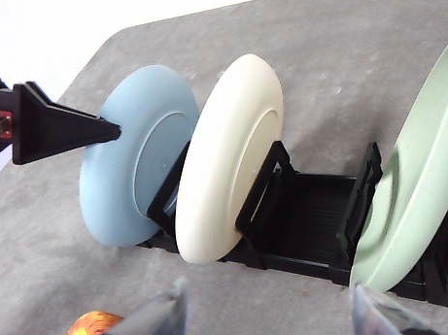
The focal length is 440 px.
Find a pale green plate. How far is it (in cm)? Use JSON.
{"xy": [415, 190], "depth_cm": 23.9}
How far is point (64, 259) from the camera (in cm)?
60.5
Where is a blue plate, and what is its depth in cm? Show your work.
Location: (152, 104)
Edge pixels: (103, 242), (164, 67)
Size in the image = sqrt((164 - 103)**2 + (242 - 67)**2) = 185 px
True size ~ 19.0 cm
Depth = focal length * true size / size in the image = 440 * 19.0 / 185 = 45.2 cm
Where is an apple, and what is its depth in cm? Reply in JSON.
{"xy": [91, 324], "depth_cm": 45.0}
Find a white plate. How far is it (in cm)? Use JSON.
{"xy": [240, 120], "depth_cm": 33.2}
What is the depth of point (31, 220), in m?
0.698
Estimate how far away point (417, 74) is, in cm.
52.1
